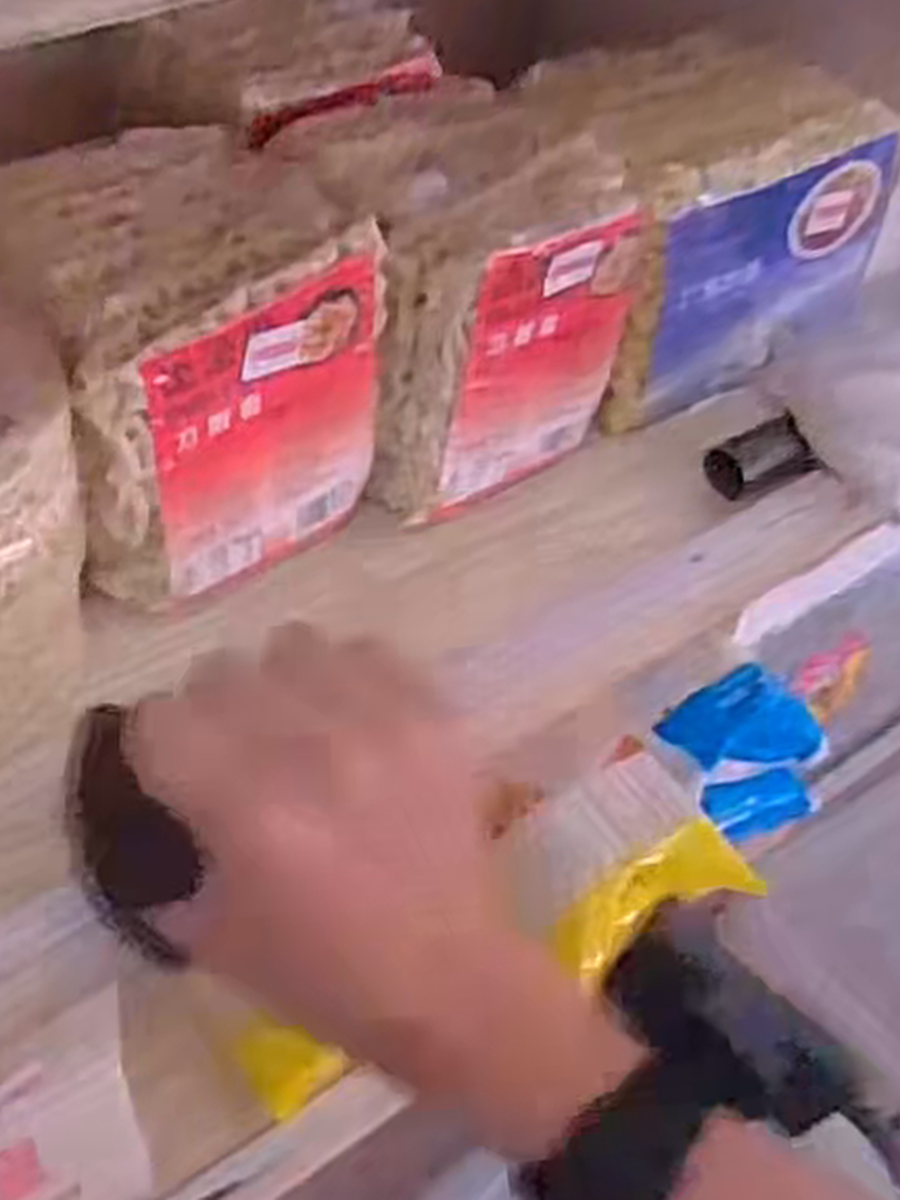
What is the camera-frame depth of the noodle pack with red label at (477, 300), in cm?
51.4
